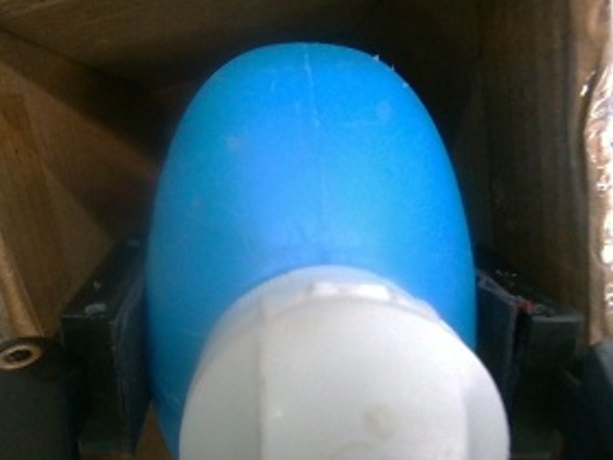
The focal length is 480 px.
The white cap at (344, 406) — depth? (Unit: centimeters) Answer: 5.2 cm
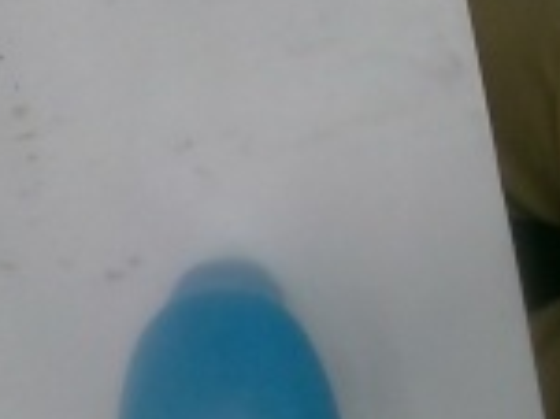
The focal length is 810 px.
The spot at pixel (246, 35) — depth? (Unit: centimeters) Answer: 33.4 cm
